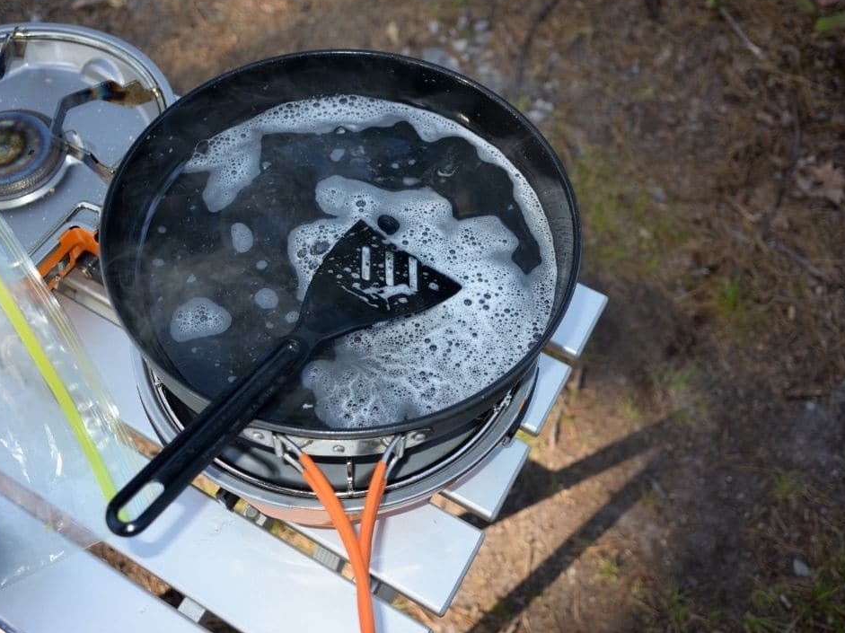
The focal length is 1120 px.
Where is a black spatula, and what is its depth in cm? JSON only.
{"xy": [323, 319], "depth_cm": 57.1}
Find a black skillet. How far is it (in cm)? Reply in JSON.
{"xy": [286, 196], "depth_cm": 65.3}
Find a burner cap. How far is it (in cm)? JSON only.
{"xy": [9, 153], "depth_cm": 69.7}
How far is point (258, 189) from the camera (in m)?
0.653
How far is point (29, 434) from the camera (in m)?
0.611
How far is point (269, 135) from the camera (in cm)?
68.1
